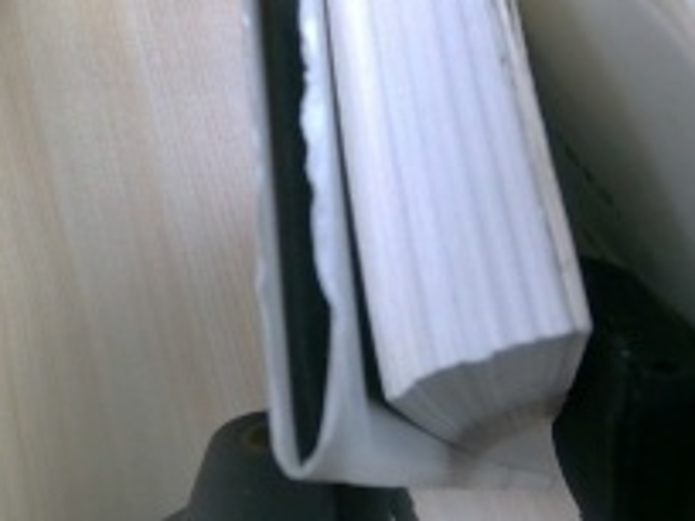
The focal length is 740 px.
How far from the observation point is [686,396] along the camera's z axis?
0.07 meters

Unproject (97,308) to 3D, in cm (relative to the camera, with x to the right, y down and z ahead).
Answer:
(-7.3, 1.4, 22.4)

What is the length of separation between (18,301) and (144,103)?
0.07 m

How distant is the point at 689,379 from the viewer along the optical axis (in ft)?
0.23

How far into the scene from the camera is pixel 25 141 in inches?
9.29

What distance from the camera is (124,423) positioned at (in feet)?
0.71

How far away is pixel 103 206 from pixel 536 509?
0.17 metres

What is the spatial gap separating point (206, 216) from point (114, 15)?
77 mm

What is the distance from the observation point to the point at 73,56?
0.25 metres

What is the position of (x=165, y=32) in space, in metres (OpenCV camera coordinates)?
(-0.061, -0.077, 0.258)

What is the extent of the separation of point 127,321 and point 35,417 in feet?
0.12

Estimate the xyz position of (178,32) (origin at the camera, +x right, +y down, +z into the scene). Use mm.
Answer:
(-57, -78, 259)

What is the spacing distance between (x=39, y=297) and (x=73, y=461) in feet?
0.16

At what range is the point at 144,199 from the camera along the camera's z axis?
0.24m

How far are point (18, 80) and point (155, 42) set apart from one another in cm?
4.4

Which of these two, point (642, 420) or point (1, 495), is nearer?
point (642, 420)

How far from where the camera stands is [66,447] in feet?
0.69

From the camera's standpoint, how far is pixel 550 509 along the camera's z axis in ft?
0.76

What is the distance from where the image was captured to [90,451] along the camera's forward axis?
21.1cm
